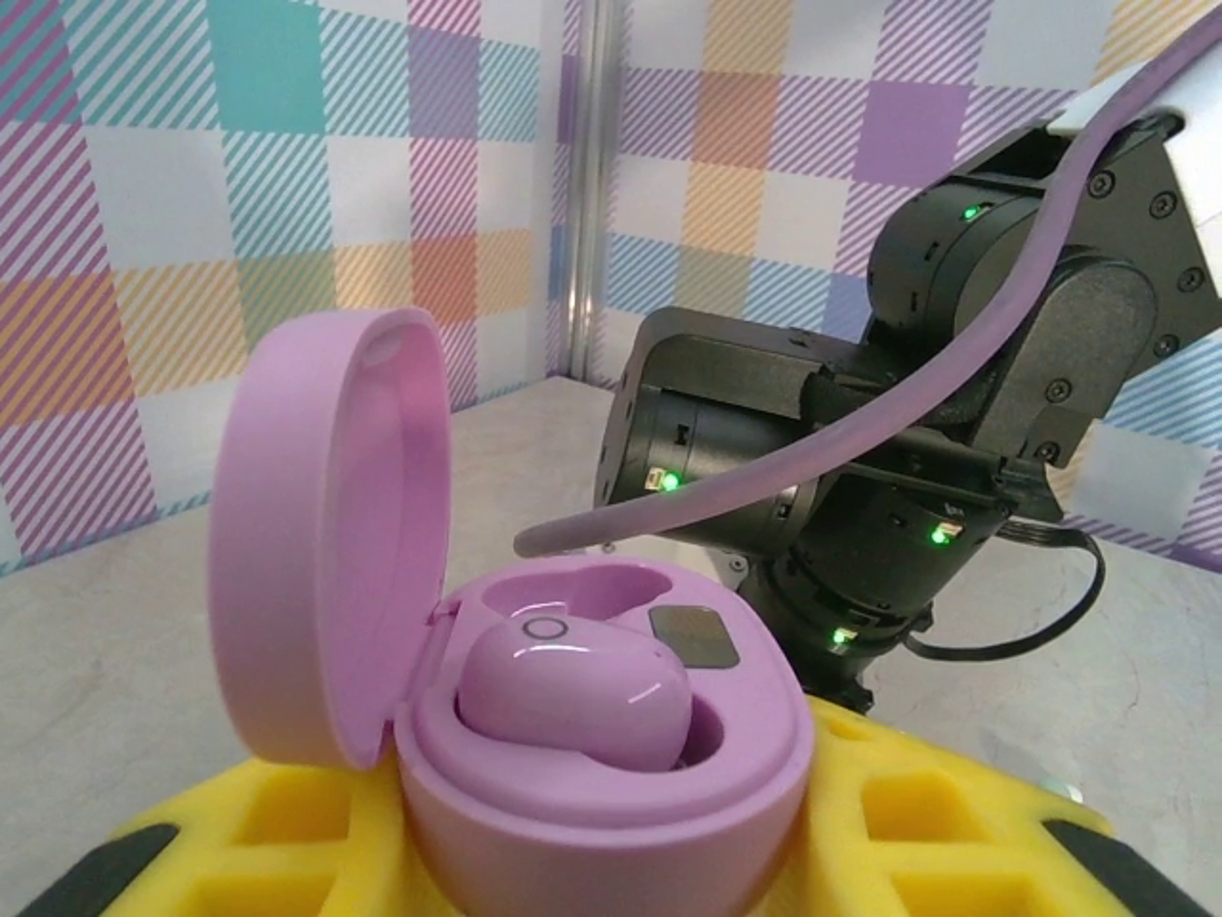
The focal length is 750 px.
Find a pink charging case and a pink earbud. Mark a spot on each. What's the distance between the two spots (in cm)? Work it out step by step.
Pink charging case: pixel (545, 835), depth ≈ 5.3 cm
Pink earbud: pixel (596, 688), depth ≈ 6.2 cm
Offset in the image plane ≈ 0.9 cm
Depth offset = 6.2 - 5.3 = 0.9 cm
Straight-line distance = sqrt(offset in the image plane^2 + depth offset^2) = sqrt(0.9^2 + 0.9^2) = 1.3 cm
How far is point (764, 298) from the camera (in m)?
0.81
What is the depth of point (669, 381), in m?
0.21
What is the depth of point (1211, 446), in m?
0.62
